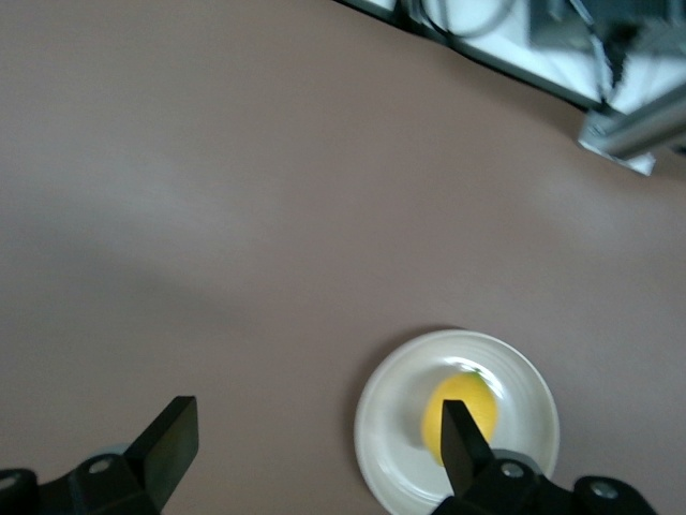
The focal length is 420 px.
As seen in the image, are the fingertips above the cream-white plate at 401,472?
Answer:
Yep.
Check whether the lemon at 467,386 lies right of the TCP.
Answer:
yep
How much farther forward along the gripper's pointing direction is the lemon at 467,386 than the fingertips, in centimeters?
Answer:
Counting only the direction the gripper points, the lemon at 467,386 is ahead of the jaw tips by 20.6 centimeters.
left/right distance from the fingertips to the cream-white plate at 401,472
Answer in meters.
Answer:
The lateral offset of the cream-white plate at 401,472 from the gripper fingertips is 0.064 meters to the right.
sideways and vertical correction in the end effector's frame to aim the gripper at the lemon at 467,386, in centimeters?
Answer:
In the tool frame, pointing the fingers straight at the lemon at 467,386 calls for a shift of 12.0 centimeters to the right and 6.9 centimeters down.
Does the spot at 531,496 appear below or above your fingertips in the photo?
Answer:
In the photo, the spot at 531,496 is below the fingertips.
